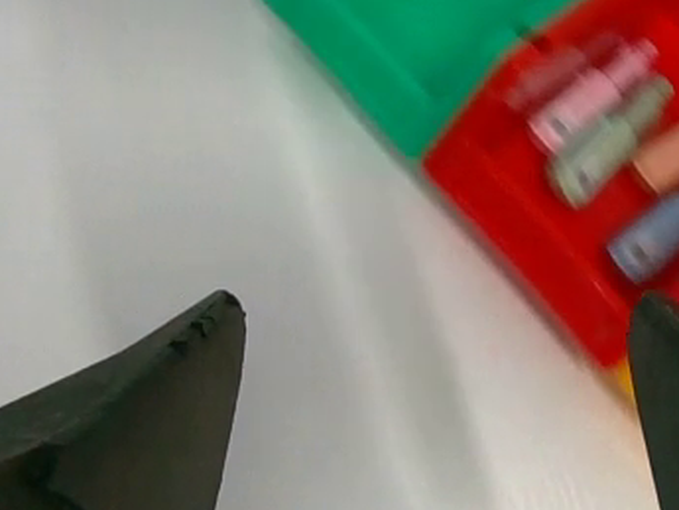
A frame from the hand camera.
**Question:** What's the camera depth reading for pixel (121, 207)?
Options: 77.2 centimeters | 36.0 centimeters
**Answer:** 36.0 centimeters

**Question:** camera to pixel (508, 459) distance pls
Options: 51.2 centimeters | 32.6 centimeters
**Answer:** 32.6 centimeters

**Question:** hey which is further back, pixel (243, 239) or pixel (656, 316)
Options: pixel (656, 316) | pixel (243, 239)
**Answer:** pixel (243, 239)

**Question:** checking depth order, pixel (363, 188) or pixel (69, 422) nearer the camera?
Options: pixel (69, 422) | pixel (363, 188)
**Answer:** pixel (69, 422)

**Question:** depth of pixel (40, 44)
Options: 23.3 centimeters | 38.4 centimeters
**Answer:** 38.4 centimeters

